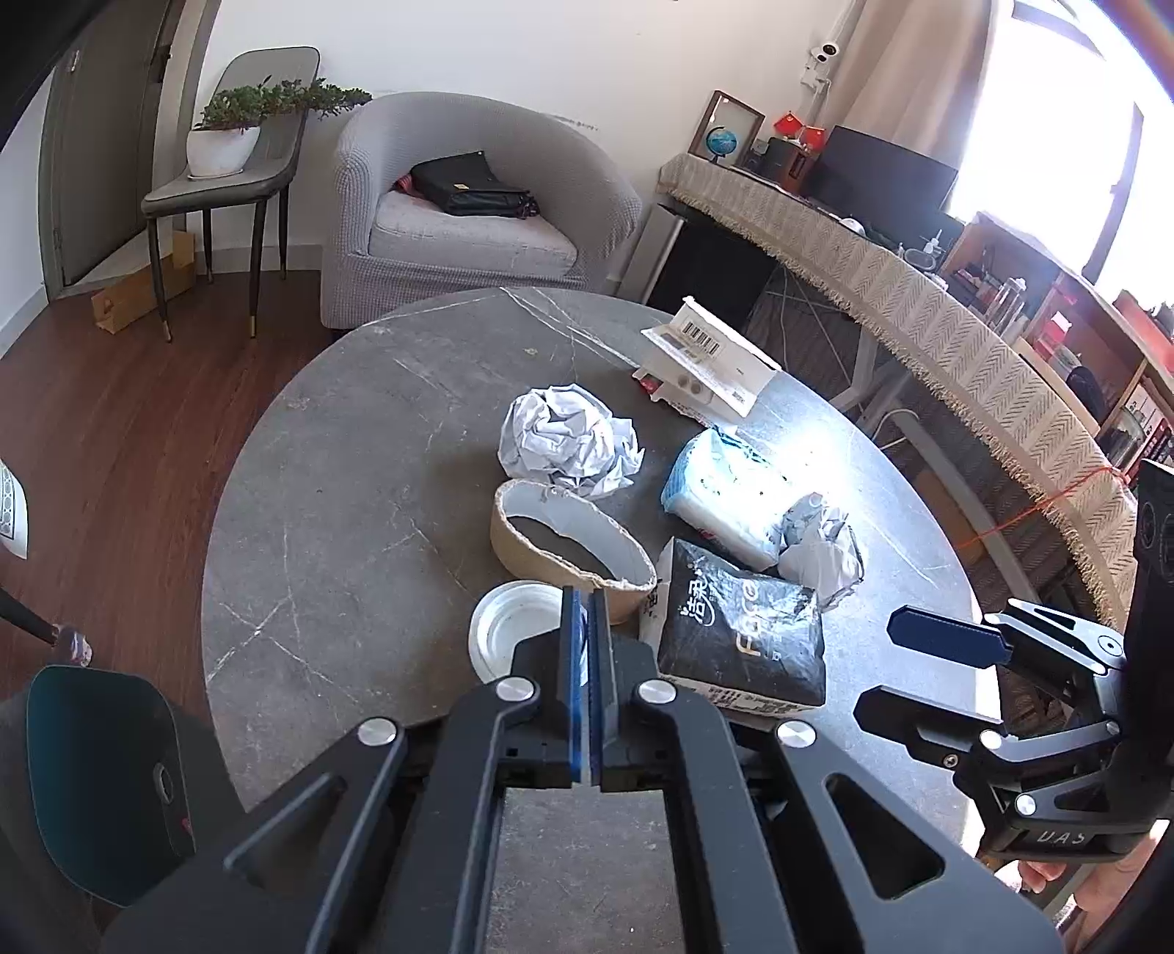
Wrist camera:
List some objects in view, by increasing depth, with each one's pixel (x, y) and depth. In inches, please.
1. white round lid: [511, 613]; 5.1 in
2. black tissue pack: [746, 641]; 5.4 in
3. crumpled white paper: [565, 437]; 6.5 in
4. cardboard tape roll: [573, 516]; 6.5 in
5. crumpled white paper: [821, 552]; 6.9 in
6. white cardboard box: [696, 353]; 10.2 in
7. gray chair: [387, 250]; 30.8 in
8. black monitor: [898, 193]; 36.2 in
9. black leather bag: [465, 184]; 37.1 in

